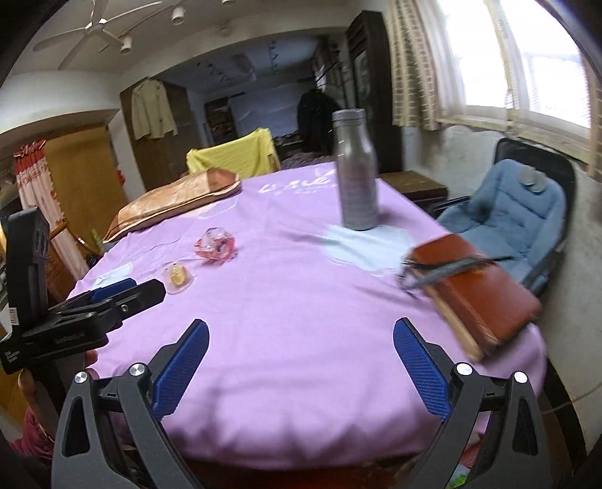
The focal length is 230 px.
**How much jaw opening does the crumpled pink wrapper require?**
Maybe 2.7 inches.

